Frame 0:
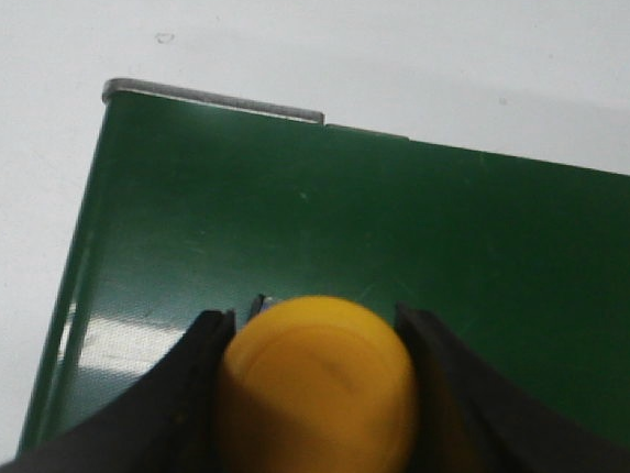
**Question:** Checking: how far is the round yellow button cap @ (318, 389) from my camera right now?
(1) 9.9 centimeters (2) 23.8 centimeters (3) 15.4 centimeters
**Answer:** 1

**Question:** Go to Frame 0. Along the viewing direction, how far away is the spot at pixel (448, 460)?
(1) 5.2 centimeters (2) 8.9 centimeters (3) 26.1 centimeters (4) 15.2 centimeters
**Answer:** 2

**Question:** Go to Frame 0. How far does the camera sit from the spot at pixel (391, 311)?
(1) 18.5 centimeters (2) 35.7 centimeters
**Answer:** 1

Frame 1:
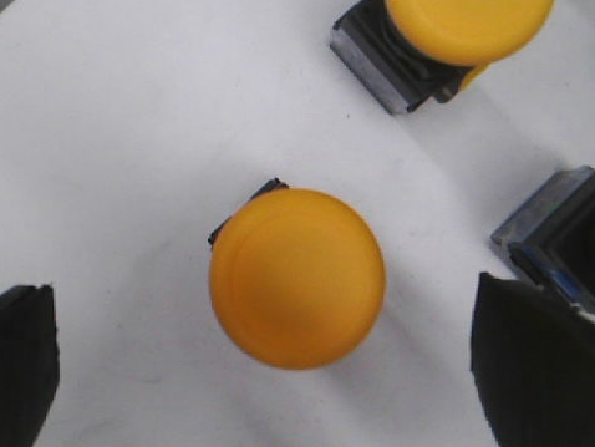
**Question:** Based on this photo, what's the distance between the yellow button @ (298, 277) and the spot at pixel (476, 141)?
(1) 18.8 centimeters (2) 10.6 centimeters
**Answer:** 2

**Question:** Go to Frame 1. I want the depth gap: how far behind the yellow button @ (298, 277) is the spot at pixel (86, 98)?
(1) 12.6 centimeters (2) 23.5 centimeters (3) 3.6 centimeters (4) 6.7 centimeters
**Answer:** 4

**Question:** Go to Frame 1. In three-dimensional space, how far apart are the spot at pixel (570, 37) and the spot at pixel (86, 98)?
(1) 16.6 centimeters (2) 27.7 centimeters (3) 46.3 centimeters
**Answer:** 1

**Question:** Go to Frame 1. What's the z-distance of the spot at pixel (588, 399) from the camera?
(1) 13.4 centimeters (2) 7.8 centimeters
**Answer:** 2

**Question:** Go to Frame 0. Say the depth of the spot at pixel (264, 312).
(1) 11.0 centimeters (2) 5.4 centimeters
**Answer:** 1

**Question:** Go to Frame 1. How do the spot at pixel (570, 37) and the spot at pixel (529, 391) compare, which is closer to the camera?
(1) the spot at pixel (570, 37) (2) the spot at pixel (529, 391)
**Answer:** 2

